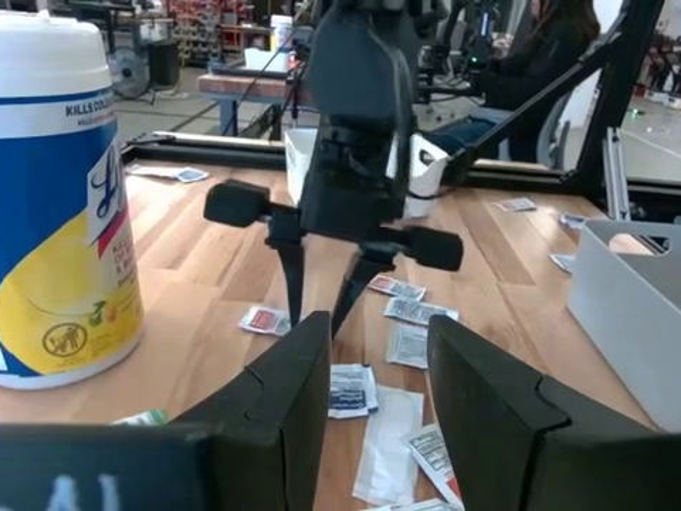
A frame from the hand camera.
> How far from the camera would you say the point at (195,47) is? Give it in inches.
160.3 inches
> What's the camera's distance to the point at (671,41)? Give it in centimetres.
407.6 centimetres
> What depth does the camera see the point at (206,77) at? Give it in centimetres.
187.4 centimetres
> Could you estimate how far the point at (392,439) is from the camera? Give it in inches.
11.0 inches
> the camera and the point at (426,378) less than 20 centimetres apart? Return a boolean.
False
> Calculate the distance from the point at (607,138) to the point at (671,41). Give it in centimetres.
462.9 centimetres
